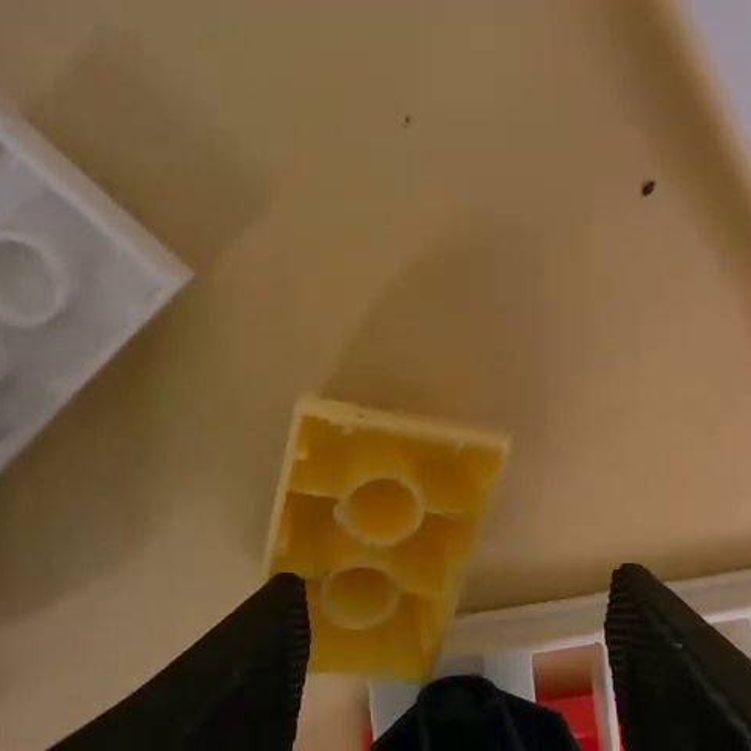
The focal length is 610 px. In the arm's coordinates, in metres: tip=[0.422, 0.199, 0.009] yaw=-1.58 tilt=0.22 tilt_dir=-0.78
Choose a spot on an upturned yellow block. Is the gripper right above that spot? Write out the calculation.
Upturned yellow block: at (393, 557)
Where the gripper would land: (456, 585)
Error right in the picture ≈ -0.010 m
Error up in the picture ≈ 0.006 m
Picture right, in the arm's axes = (cos(yaw), sin(yaw)) = (cos(-1.58), sin(-1.58)) = (-0.009, -1.000)
Picture up, in the arm's axes = (-sin(yaw), cos(yaw)) = (1.000, -0.009)
Move = error right · picture right + error up · picture up = -0.010 · (-0.009, -1.000) + 0.006 · (1.000, -0.009) = (0.006, 0.010) m
New position = tip + move = (0.422, 0.199) + (0.006, 0.010) = (0.428, 0.209) m
Distance to move = √(0.006² + 0.010²) = 0.012 m
Lined up (within 0.02 m)? 0.012 < 0.02, so yes
